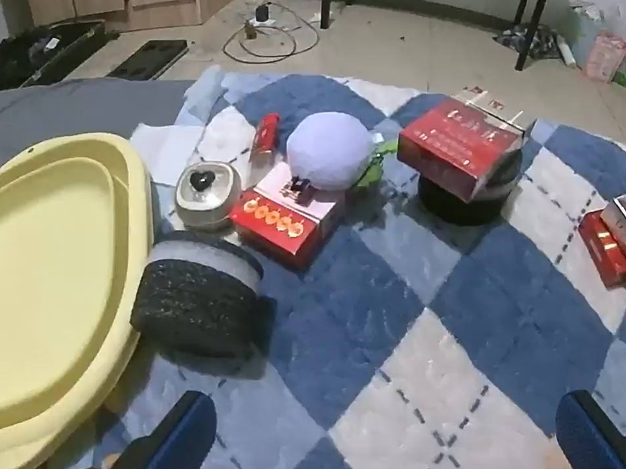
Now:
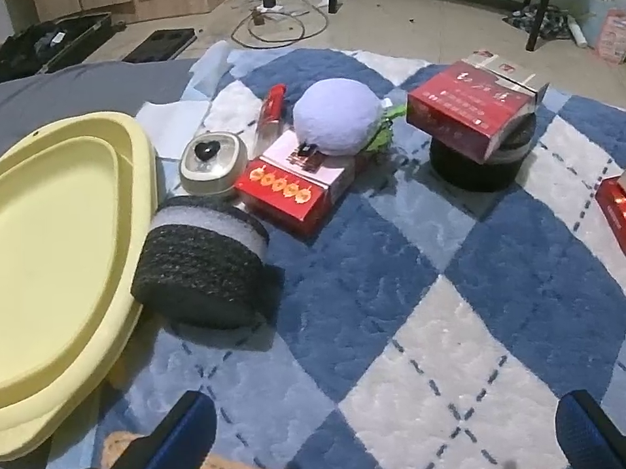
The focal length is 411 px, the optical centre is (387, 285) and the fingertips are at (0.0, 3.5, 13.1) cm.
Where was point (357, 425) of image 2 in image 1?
[345, 451]
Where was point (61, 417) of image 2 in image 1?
[59, 440]
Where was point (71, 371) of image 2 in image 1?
[70, 396]
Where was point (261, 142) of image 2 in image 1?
[254, 171]
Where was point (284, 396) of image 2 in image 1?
[276, 423]
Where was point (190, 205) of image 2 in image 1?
[188, 241]
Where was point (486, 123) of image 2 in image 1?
[474, 164]
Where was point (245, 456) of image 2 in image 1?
out of view
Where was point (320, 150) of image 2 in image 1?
[313, 185]
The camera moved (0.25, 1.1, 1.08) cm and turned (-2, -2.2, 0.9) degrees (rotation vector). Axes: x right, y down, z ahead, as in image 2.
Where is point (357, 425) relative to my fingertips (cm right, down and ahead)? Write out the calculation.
In image 1: (345, 451)
Lens distortion: too large to triangulate
Depth by eye ≈ 20.1 cm
Right of the camera ≈ -1.5 cm
Down from the camera ≈ 7.1 cm
Offset = (right, down, depth) - fingertips = (-1.5, 7.1, 20.1) - (0.0, 3.5, 13.1) = (-1.5, 3.6, 7.0) cm
Between the fingers? no
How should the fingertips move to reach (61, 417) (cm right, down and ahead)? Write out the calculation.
In image 1: (59, 440)
Lens distortion: too large to triangulate
Depth by eye ≈ 16.2 cm
Right of the camera ≈ -17.7 cm
Down from the camera ≈ 7.2 cm
Offset = (right, down, depth) - fingertips = (-17.7, 7.2, 16.2) - (0.0, 3.5, 13.1) = (-17.7, 3.7, 3.1) cm
Between the fingers? no
